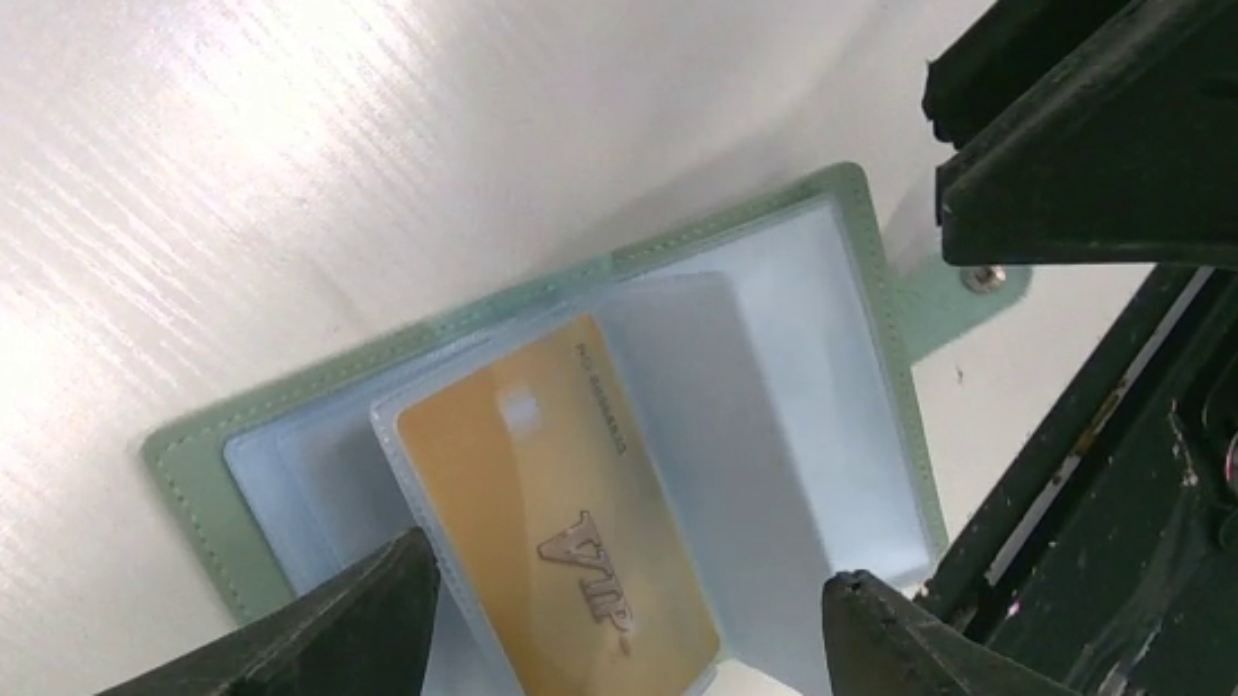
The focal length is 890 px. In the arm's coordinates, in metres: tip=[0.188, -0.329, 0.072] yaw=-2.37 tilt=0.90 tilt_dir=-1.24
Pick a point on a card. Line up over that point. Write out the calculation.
Card: pixel (529, 453)
Going straight down, the gripper lands at: (572, 568)
Gap right in the image ≈ -0.007 m
Gap up in the image ≈ 0.023 m
Image right, in the arm's axes = (cos(yaw), sin(yaw)) = (cos(-2.37), sin(-2.37)) = (-0.717, -0.697)
Image up, in the arm's axes = (-sin(yaw), cos(yaw)) = (0.697, -0.717)
Move = gap right × image right + gap up × image up = -0.007 × (-0.717, -0.697) + 0.023 × (0.697, -0.717) = (0.021, -0.012) m
New position = tip + move = (0.188, -0.329) + (0.021, -0.012) = (0.209, -0.341) m
Length of the move = √(0.021² + (-0.012)²) = 0.024 m
Already lined up (within 0.02 m)? 0.024 ≥ 0.02, so no
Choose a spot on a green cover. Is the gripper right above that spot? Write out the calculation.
Green cover: pixel (188, 448)
Going straight down, the gripper lands at: (572, 568)
Gap right in the image ≈ -0.065 m
Gap up in the image ≈ 0.024 m
Image right, in the arm's axes = (cos(yaw), sin(yaw)) = (cos(-2.37), sin(-2.37)) = (-0.717, -0.697)
Image up, in the arm's axes = (-sin(yaw), cos(yaw)) = (0.697, -0.717)
Move = gap right × image right + gap up × image up = -0.065 × (-0.717, -0.697) + 0.024 × (0.697, -0.717) = (0.063, 0.028) m
New position = tip + move = (0.188, -0.329) + (0.063, 0.028) = (0.251, -0.301) m
Length of the move = √(0.063² + 0.028²) = 0.069 m
Lined up (within 0.02 m)? 0.069 ≥ 0.02, so no
